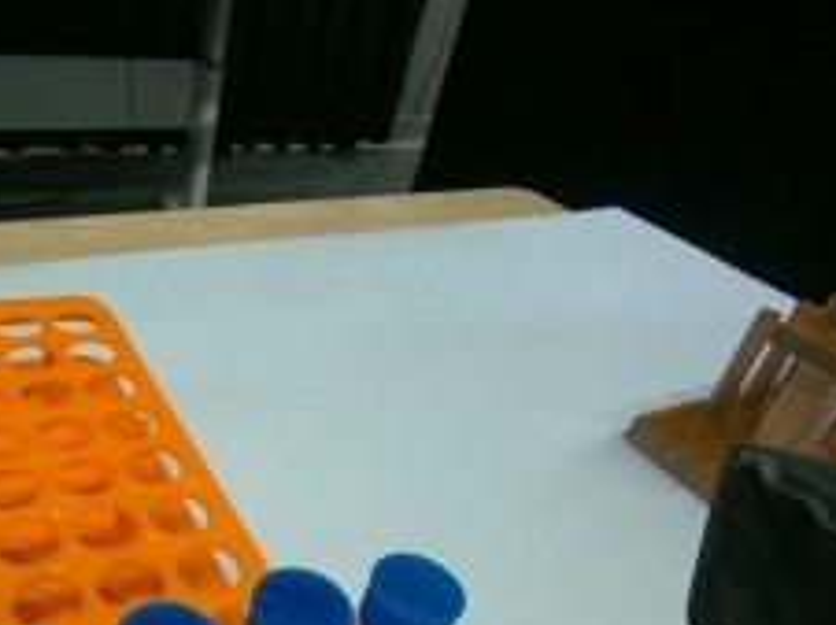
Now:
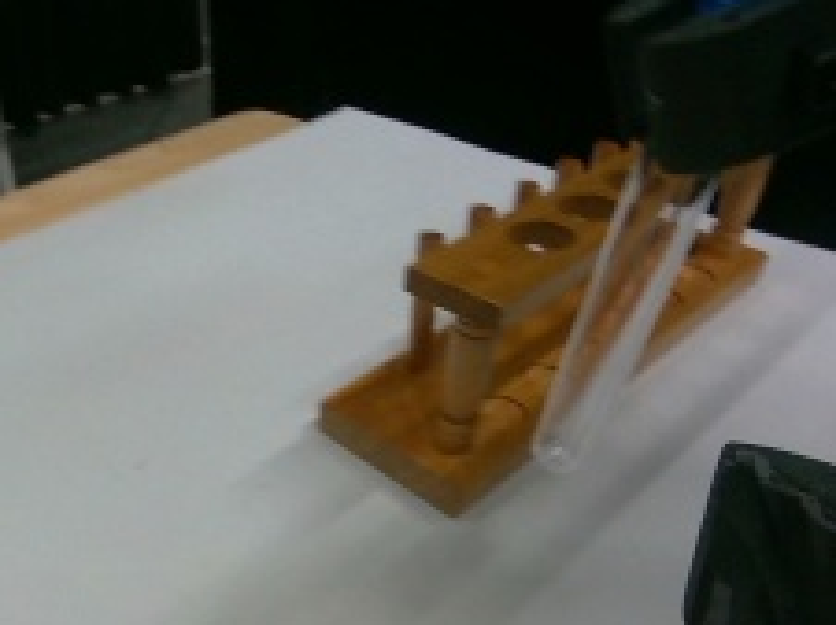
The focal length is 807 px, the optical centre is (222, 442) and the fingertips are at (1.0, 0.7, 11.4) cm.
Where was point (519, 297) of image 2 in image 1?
out of view
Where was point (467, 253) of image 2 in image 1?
[826, 324]
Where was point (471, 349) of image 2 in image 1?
[802, 399]
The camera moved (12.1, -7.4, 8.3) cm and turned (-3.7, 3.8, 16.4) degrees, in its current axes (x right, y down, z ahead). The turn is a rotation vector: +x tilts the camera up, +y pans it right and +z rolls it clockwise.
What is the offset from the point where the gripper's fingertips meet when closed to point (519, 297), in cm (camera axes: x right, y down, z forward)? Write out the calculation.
In image 1: out of view, so can't triangulate
Estimated depth ≈ 23.2 cm
Right of the camera = (x − centre x) × depth ÷ focal length = (519 − 222) × 23.2 ÷ 807 = 8.5 cm
Down from the camera = (y − centre y) × depth ÷ focal length = (297 − 442) × 23.2 ÷ 807 = -4.2 cm
Offset = (right, down, depth) − fingertips = (8.5, -4.2, 23.2) − (1.0, 0.7, 11.4) = (7.5, -4.9, 11.8) cm
Between the fingers? no
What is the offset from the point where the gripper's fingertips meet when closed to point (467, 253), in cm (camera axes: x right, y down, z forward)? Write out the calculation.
In image 1: (826, 324)
Lens distortion: small
Without the rotation = (826, 324) rotated by (3.7, -3.8, -16.4) degrees = (694, 122)
Disparity in x = 694 − 467 = 227 px
Pixels from centre = 694 − 222 = 472 px
Depth = (focal length × move right − pixels from centre × move ahead) ÷ disparity = (807 × 12.1 − 472 × 8.3) ÷ 227 = (9764.7 − 3917.6) ÷ 227 = 5847.1 ÷ 227 = 25.8 cm
Right of the camera = (x − centre x) × depth ÷ focal length = (467 − 222) × 25.8 ÷ 807 = 7.8 cm
Down from the camera = (y − centre y) × depth ÷ focal length = (253 − 442) × 25.8 ÷ 807 = -6.0 cm
Offset = (right, down, depth) − fingertips = (7.8, -6.0, 25.8) − (1.0, 0.7, 11.4) = (6.8, -6.7, 14.4) cm
Between the fingers? no
